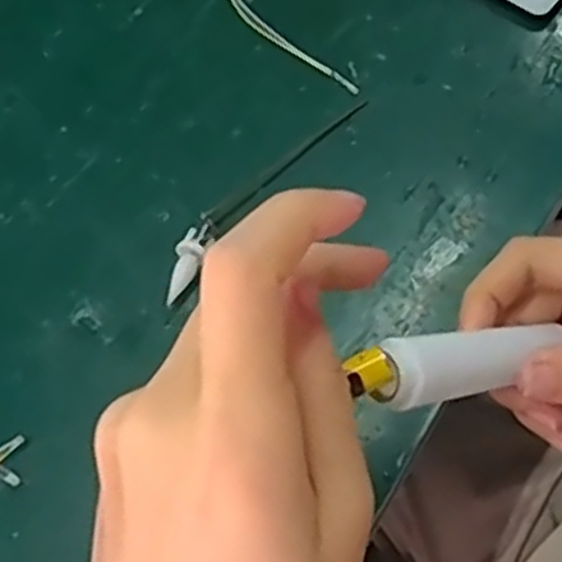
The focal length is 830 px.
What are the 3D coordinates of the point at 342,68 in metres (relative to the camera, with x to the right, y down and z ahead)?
(0.032, -0.111, 0.421)

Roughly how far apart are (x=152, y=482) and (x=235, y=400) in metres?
0.028

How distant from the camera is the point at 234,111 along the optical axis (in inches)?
16.53

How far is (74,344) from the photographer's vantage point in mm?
385

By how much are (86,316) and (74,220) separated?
1.98 inches

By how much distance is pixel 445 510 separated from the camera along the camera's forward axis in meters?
0.609

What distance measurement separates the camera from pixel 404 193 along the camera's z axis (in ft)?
1.284

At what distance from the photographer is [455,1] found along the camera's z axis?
16.95 inches

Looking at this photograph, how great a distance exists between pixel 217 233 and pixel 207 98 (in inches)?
3.16

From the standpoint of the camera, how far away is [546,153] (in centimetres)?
39.3

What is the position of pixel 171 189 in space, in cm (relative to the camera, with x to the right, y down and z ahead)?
(-5.3, -4.5, 40.9)

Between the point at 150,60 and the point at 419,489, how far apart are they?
1.176 ft

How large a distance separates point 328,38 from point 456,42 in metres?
0.068

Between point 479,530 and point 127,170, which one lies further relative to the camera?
point 479,530

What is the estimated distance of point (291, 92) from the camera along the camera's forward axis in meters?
0.421

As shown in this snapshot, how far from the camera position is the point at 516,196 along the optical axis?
1.262ft

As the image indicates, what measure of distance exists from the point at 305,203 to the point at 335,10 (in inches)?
11.06

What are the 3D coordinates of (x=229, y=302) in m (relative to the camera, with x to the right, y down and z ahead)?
(-0.010, 0.004, 0.178)

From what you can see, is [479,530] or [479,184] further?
[479,530]

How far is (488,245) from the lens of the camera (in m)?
0.378
